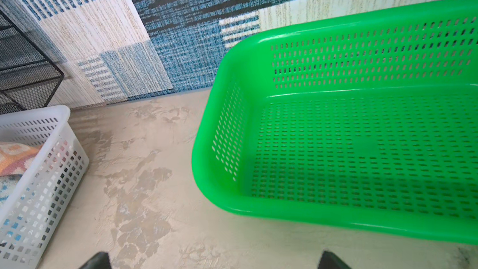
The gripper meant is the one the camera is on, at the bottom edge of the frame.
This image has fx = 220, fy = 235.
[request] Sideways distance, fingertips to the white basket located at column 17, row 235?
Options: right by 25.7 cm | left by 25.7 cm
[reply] left by 25.7 cm
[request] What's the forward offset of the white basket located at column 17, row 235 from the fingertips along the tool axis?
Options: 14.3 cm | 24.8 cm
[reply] 14.3 cm
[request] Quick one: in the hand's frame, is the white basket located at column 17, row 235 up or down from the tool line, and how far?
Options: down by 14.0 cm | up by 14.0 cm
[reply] down by 14.0 cm
